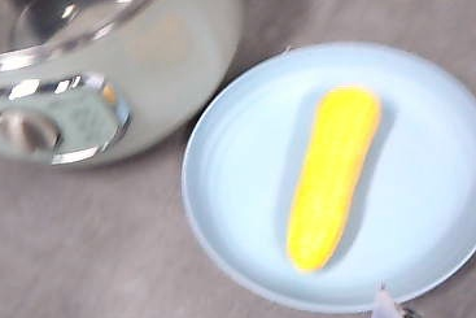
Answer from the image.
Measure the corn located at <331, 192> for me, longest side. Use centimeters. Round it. It comes to about 13cm.
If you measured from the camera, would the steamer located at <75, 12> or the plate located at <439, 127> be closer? Looks like the plate.
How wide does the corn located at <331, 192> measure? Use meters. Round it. roughly 0.04m
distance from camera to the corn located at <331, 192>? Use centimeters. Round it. The camera is 36cm from the corn located at <331, 192>.
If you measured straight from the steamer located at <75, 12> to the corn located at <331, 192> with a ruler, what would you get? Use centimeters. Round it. 27cm or so.
